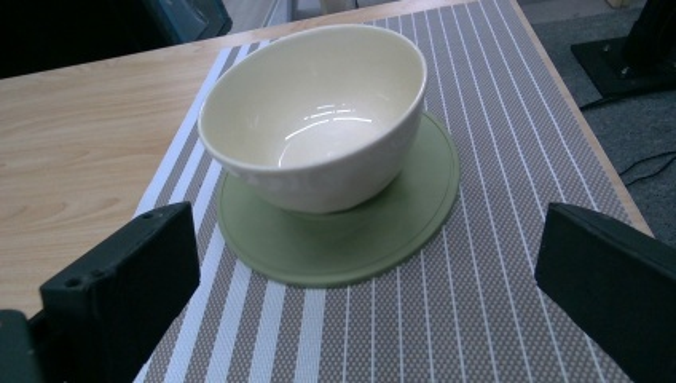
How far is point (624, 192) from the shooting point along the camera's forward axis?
180mm

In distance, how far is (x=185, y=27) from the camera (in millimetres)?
1521

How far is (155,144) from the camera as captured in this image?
303 mm

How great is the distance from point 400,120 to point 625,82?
1.349 meters

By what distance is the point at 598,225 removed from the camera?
72mm

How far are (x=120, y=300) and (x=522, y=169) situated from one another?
20.5 centimetres

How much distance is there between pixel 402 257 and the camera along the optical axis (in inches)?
7.08

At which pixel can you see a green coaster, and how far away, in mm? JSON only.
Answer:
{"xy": [343, 240], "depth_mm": 193}

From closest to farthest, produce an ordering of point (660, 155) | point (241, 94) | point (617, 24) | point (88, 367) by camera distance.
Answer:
point (88, 367), point (241, 94), point (660, 155), point (617, 24)

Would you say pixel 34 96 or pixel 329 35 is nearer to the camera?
pixel 329 35

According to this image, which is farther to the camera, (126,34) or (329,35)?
(126,34)

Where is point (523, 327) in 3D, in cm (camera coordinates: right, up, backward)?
(8.2, -6.0, -15.0)

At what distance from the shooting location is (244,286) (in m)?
0.194

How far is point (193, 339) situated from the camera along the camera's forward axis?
0.181 metres

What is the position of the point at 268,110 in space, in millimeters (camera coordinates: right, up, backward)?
(-45, 53, -228)

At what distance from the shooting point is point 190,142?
0.291 metres

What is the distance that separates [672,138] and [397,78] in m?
1.182

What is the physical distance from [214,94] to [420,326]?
0.163 metres
